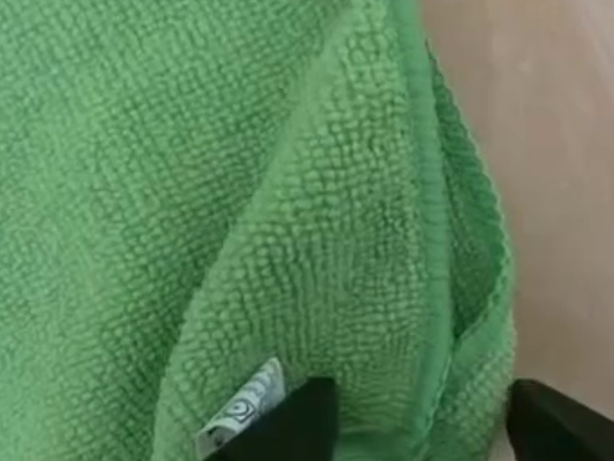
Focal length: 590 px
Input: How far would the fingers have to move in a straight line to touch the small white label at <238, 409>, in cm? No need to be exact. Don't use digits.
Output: four centimetres
